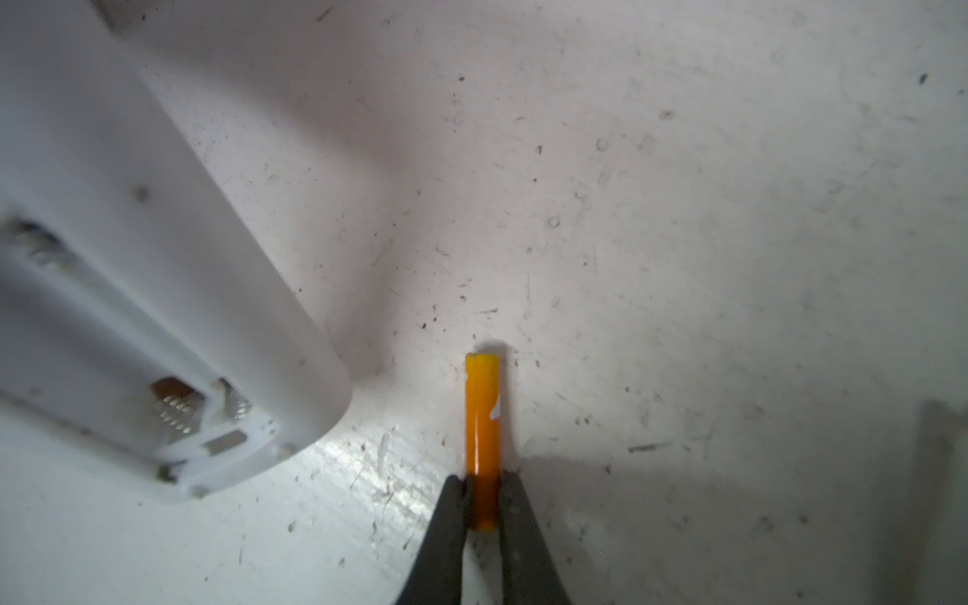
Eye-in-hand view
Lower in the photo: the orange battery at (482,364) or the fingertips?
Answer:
The fingertips
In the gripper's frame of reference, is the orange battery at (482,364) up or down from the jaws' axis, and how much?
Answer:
Up: 2.7cm
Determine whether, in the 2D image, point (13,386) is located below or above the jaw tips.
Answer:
Above
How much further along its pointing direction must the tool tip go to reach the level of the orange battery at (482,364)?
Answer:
1.8cm
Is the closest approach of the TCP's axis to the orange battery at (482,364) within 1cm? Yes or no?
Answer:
No
